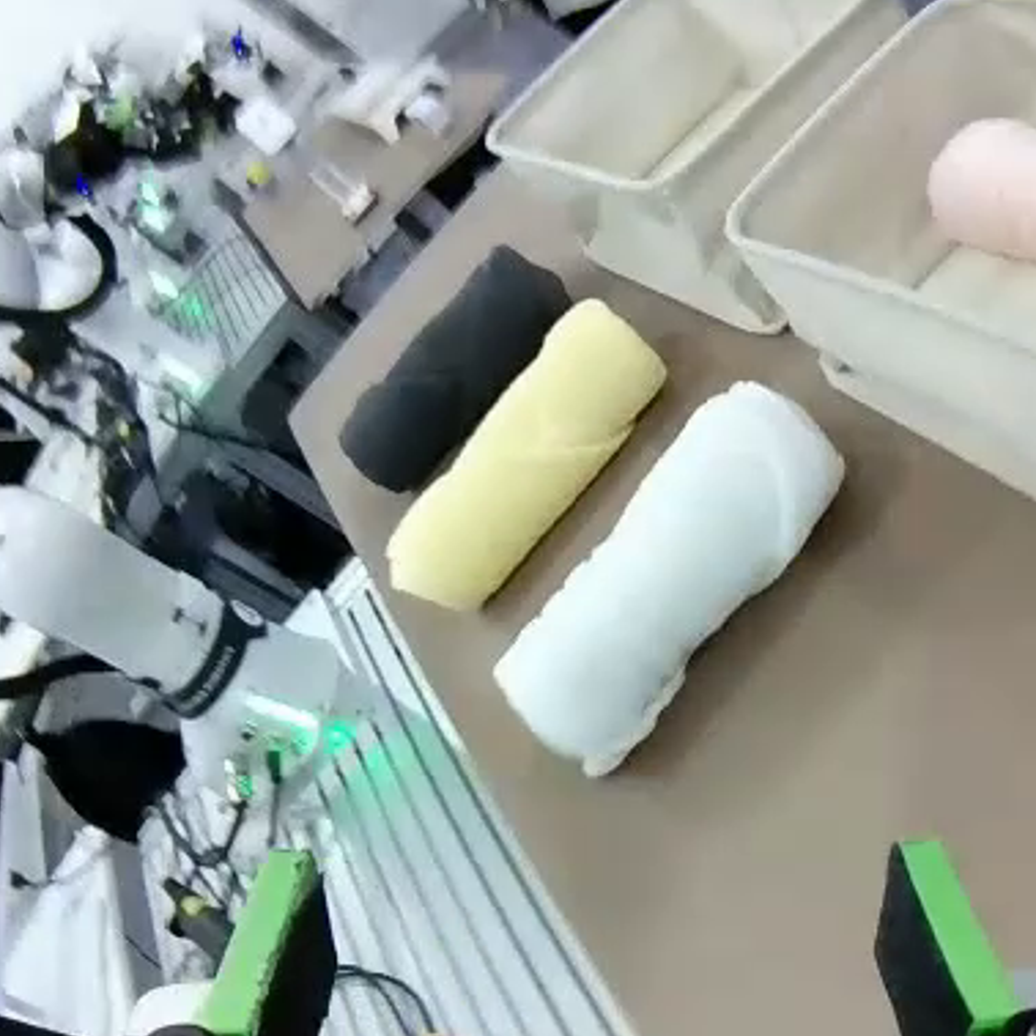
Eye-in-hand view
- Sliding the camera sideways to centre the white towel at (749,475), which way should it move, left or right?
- Right.
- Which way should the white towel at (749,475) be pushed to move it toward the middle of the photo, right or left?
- Left.
